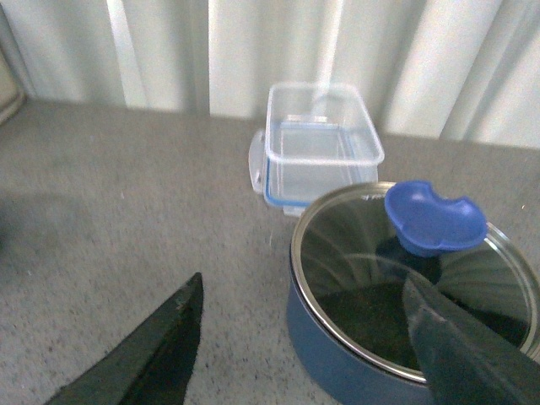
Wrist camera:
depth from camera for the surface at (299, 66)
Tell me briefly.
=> 529 millimetres or so.
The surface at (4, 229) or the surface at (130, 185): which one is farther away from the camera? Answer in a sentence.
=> The surface at (130, 185) is farther.
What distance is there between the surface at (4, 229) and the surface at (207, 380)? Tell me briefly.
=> Approximately 314 millimetres.
